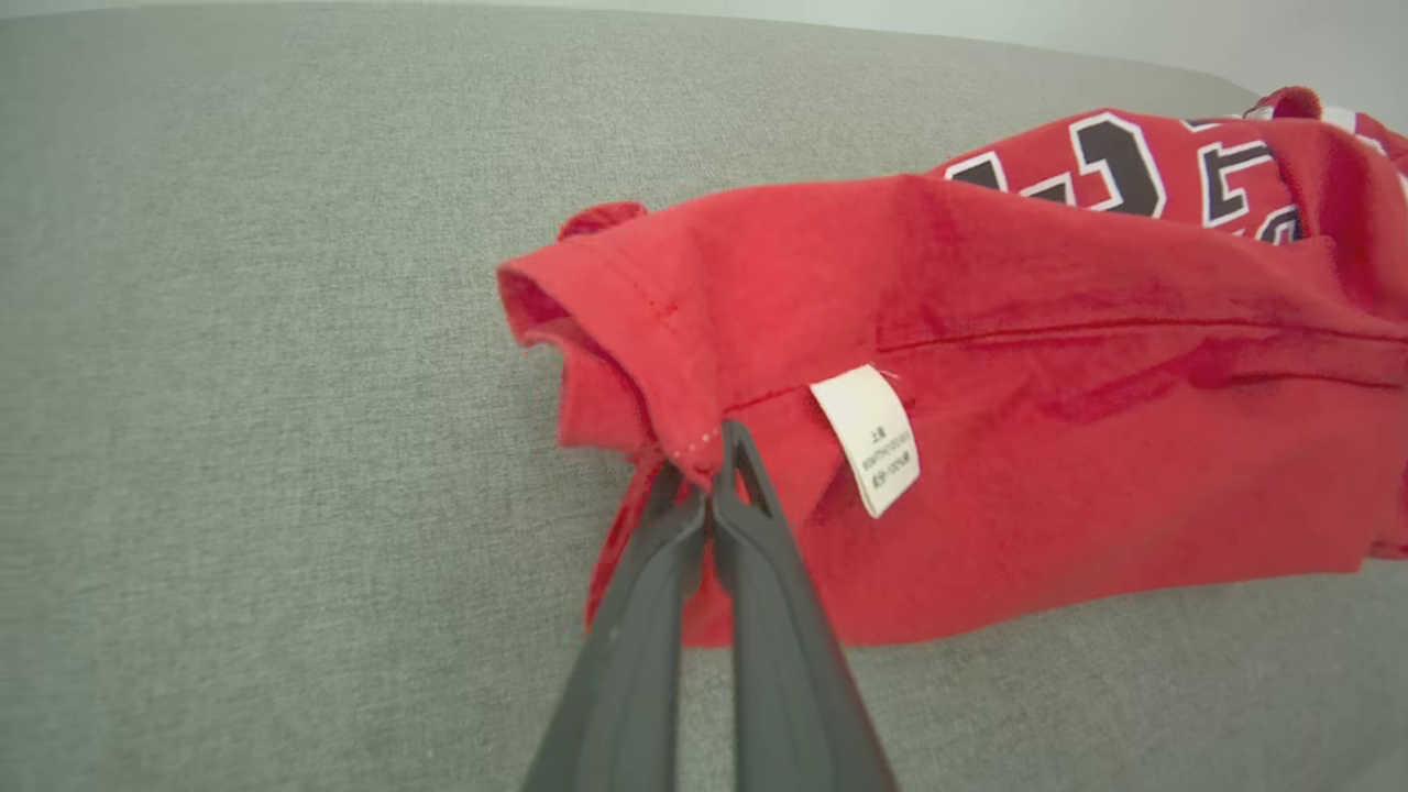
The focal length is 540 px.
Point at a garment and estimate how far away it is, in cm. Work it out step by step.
Location: (1141, 353)
Edges: (945, 163), (1017, 615)
Size in pixels = sqrt((1017 - 945)^2 + (615 - 163)^2) = 458 px
Actual size: about 12.7 cm
Distance = focal length * actual size / size in pixels = 540 * 12.7 / 458 = 15.0 cm
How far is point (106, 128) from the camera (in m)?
0.19
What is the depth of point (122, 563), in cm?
11.2
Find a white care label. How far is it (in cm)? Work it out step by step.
Location: (858, 399)
Edges: (845, 373), (901, 493)
Size in pixels = sqrt((901 - 845)^2 + (493 - 373)^2) = 132 px
Actual size: about 3.0 cm
Distance = focal length * actual size / size in pixels = 540 * 3.0 / 132 = 12.3 cm
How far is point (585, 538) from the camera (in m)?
0.13
